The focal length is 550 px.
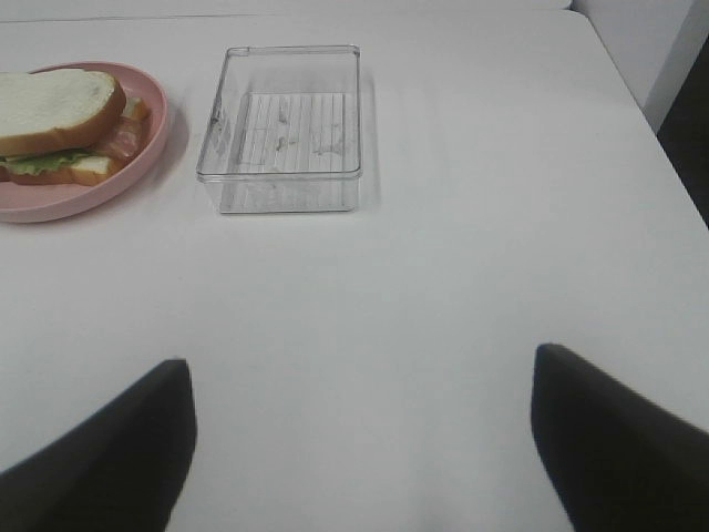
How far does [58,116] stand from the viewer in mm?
473

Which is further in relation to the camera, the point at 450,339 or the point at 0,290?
the point at 0,290

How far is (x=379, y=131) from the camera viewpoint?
1.781ft

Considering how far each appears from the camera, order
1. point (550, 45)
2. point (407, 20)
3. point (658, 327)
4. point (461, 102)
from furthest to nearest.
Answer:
point (407, 20)
point (550, 45)
point (461, 102)
point (658, 327)

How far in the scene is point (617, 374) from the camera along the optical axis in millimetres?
373

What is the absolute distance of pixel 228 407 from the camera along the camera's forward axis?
36.5 centimetres

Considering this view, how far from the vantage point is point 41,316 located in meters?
0.414

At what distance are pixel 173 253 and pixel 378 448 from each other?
8.93 inches

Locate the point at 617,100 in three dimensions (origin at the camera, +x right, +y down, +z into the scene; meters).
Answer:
(0.266, -0.146, 0.564)

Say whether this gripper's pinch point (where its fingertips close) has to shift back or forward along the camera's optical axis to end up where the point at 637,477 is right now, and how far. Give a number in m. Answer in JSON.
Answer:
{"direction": "back", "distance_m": 0.035}

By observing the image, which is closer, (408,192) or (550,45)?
(408,192)

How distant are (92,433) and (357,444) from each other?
0.919 feet

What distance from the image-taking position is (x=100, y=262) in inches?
17.56

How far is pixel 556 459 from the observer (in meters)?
0.109

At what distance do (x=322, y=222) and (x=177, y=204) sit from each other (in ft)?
0.426

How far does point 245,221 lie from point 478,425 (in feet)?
0.813

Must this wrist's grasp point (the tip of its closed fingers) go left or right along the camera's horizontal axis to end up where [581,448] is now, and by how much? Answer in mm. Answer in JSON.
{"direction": "right", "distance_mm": 35}

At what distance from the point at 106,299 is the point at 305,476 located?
0.205m

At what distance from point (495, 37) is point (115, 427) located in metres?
0.651

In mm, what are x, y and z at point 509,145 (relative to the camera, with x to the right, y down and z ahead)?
(146, -94, 525)

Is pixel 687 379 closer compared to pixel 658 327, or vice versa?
pixel 687 379

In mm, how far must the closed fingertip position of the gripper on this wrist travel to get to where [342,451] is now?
245

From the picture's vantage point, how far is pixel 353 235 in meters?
0.457

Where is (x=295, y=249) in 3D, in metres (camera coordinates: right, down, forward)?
(-0.048, 0.004, 0.450)

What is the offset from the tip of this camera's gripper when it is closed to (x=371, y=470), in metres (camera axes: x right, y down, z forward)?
(0.006, 0.097, 0.220)

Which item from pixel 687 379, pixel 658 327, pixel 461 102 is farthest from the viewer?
pixel 461 102

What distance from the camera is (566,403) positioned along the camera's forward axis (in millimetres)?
103
